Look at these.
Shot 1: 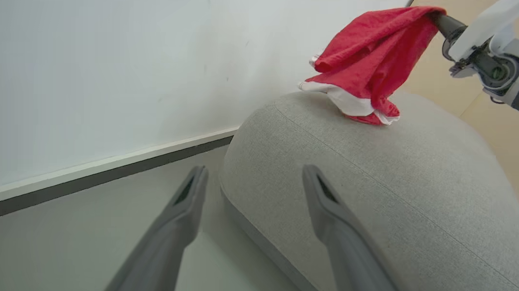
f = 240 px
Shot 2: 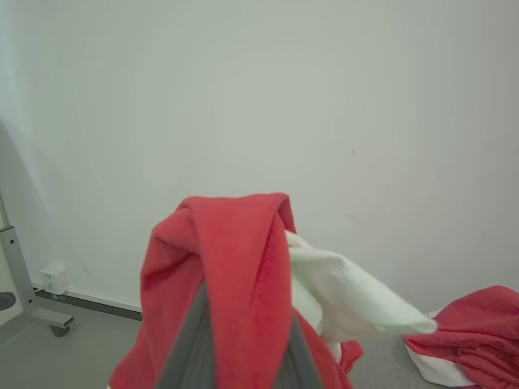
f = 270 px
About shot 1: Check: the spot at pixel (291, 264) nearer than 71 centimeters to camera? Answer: Yes
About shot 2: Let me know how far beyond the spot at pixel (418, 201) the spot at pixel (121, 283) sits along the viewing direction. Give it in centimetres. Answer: 29.2
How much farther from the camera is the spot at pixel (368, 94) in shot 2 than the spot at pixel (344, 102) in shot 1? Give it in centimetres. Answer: 15.6
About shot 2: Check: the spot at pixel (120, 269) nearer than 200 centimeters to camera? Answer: Yes
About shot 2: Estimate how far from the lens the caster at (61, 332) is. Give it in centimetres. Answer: 80.3
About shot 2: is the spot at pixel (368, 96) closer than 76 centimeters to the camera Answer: Yes
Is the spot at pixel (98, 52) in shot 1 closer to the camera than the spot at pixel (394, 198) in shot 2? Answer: Yes
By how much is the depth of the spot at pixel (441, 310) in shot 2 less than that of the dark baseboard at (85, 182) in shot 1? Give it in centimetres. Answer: 11.5
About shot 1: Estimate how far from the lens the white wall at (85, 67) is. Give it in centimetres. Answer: 37.6
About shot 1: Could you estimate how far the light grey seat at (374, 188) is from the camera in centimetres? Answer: 34.6
